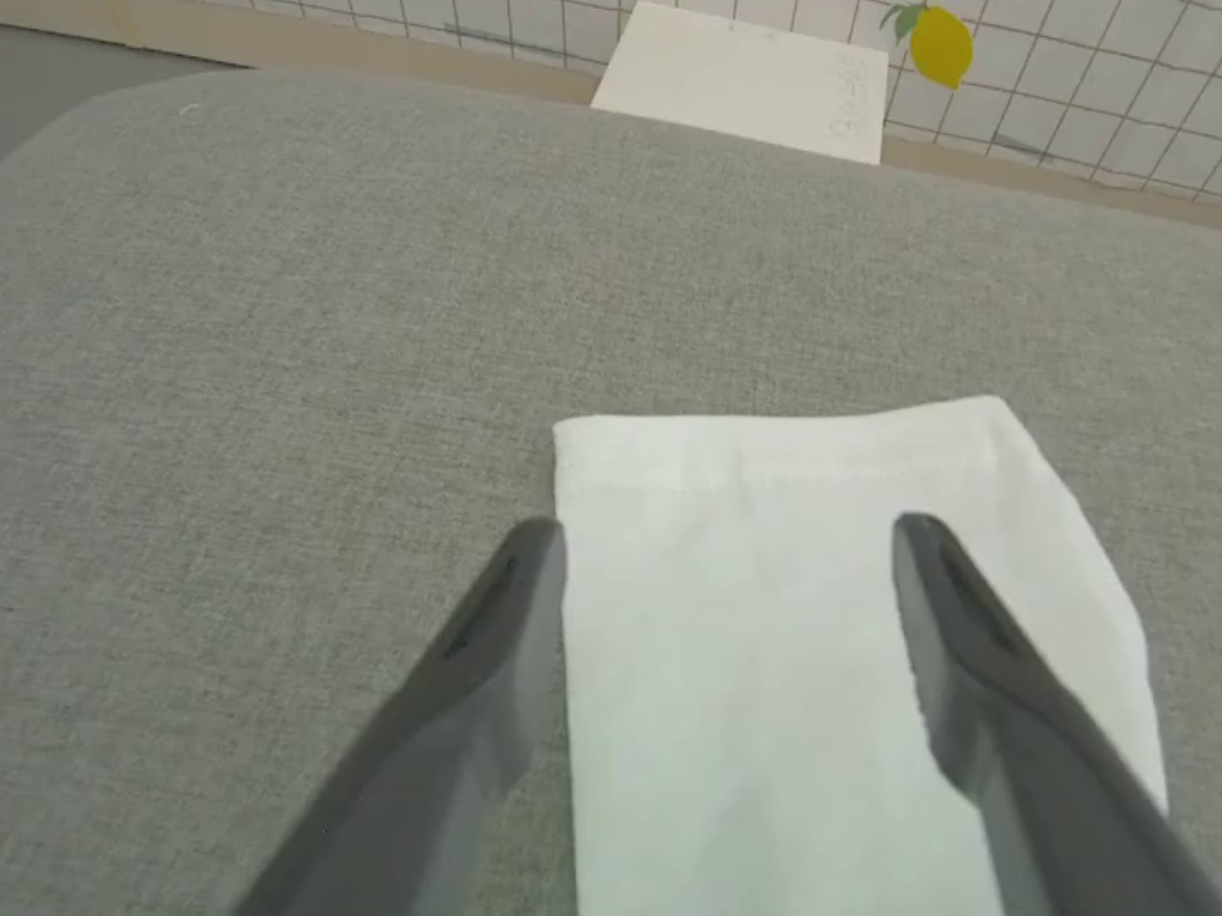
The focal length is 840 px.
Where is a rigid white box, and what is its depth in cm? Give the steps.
Pixel: (746, 77)
Opposite edges: (613, 53), (885, 108)
Size in the image = sqrt((885 - 613)**2 + (108 - 53)**2) = 278 px
True size ~ 22.3 cm
Distance from the camera = focal length * true size / size in the image = 840 * 22.3 / 278 = 67.4 cm
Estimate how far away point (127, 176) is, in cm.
25.2
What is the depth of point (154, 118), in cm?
27.3
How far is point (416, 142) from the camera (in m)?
0.27
